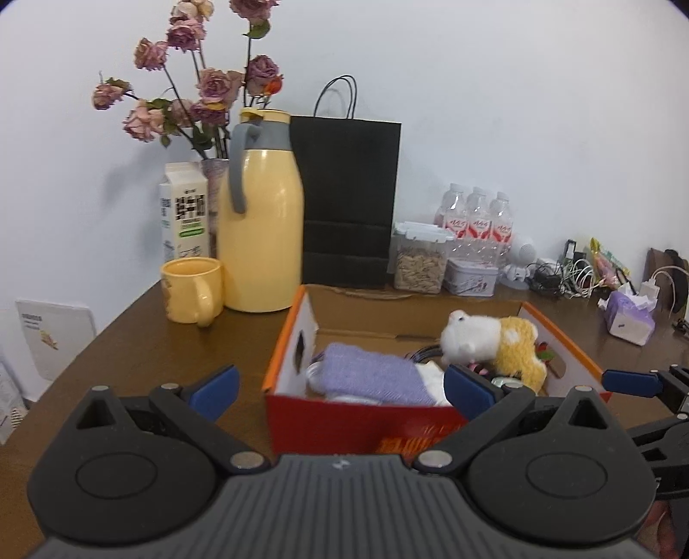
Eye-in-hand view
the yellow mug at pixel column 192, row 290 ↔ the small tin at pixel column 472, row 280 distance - 532 millimeters
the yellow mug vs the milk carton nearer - the yellow mug
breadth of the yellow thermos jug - 136 millimeters
